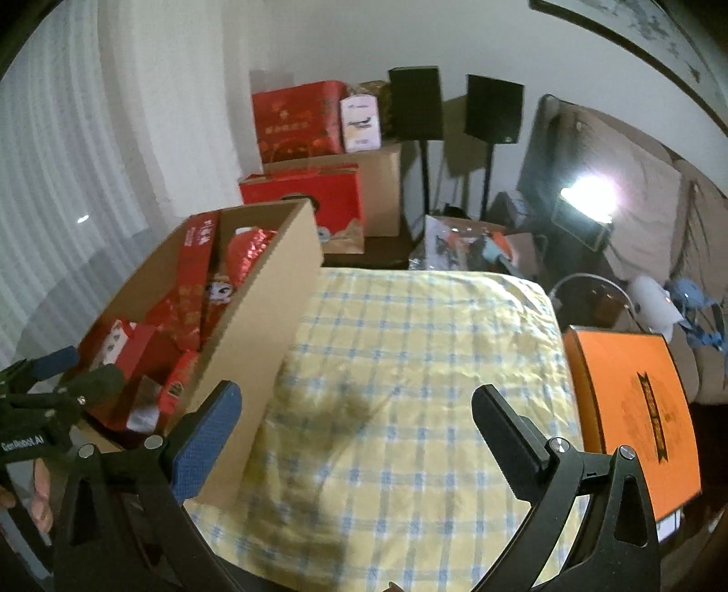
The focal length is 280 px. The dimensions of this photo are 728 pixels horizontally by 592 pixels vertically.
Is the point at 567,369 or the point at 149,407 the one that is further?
the point at 567,369

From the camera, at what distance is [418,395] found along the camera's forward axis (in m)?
0.269

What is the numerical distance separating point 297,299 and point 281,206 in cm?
14.3

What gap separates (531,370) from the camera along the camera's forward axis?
268 millimetres

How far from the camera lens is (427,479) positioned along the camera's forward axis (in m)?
0.205

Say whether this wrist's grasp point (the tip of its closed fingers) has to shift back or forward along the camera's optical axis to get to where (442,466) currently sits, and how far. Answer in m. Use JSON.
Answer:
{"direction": "forward", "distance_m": 0.083}

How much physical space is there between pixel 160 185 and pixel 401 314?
0.445 metres

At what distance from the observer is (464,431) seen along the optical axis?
0.766 ft

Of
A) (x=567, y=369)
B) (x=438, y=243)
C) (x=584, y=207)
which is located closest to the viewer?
(x=567, y=369)

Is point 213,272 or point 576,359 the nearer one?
point 576,359

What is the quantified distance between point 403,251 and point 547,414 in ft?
1.943

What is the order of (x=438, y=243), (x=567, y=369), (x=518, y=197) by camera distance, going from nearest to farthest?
(x=567, y=369)
(x=438, y=243)
(x=518, y=197)

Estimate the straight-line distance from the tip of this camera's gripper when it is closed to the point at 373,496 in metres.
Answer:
0.150

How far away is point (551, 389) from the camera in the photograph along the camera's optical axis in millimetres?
246

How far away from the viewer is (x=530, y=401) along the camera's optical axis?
0.793 feet

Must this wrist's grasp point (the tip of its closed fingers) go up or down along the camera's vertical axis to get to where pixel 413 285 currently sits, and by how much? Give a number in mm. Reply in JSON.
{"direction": "up", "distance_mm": 59}

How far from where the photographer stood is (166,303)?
345mm

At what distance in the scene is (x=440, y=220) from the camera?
2.430 ft

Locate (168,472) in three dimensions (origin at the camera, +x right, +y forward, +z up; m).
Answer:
(-0.051, 0.052, -0.046)

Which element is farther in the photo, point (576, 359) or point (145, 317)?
point (145, 317)

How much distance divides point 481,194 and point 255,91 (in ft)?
2.991

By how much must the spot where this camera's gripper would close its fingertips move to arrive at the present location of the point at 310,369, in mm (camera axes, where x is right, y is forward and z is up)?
(-54, 175, -40)

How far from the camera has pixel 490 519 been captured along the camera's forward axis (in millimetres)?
166

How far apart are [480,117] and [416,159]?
12.59 inches

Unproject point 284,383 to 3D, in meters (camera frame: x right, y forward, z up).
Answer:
(-0.080, 0.293, -0.090)

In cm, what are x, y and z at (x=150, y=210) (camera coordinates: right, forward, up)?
(-37.2, 38.4, 16.5)

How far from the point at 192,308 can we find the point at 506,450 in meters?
0.341
